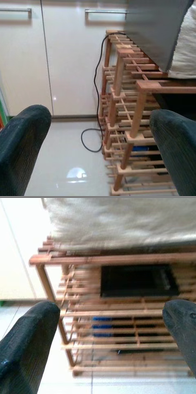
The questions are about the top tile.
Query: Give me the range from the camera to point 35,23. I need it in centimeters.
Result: Roughly 70.6 cm.
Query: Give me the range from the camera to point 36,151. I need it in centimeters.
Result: Roughly 8.2 cm.
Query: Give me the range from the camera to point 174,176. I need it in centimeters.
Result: Roughly 7.8 cm.
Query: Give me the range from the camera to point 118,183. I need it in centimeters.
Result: Roughly 72.7 cm.
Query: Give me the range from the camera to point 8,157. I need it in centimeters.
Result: Roughly 5.6 cm.
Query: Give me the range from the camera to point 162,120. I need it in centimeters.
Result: Roughly 9.1 cm.
